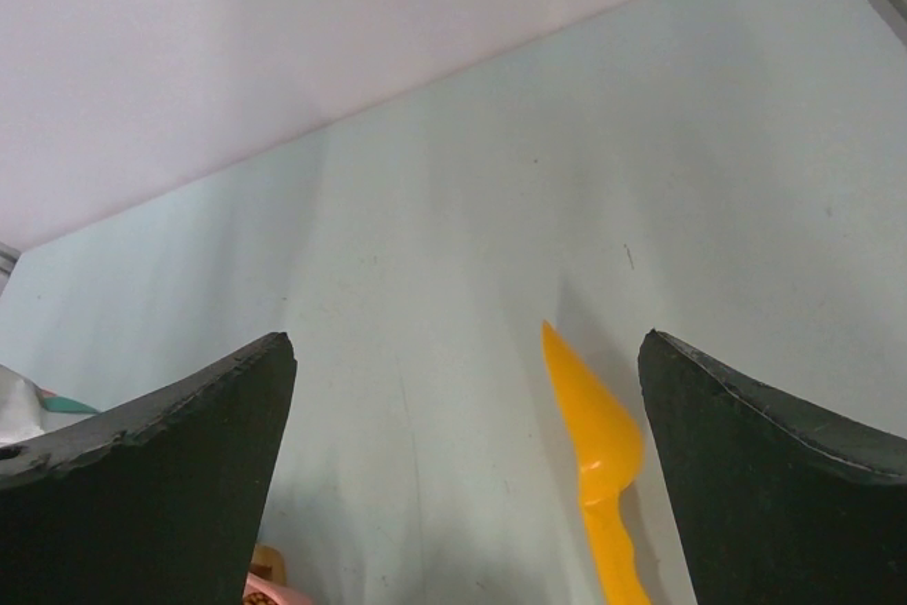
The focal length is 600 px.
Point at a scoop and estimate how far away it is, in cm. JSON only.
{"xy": [603, 427], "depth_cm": 34.9}
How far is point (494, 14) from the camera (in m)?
0.634
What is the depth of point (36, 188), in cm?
80.0
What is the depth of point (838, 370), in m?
0.360
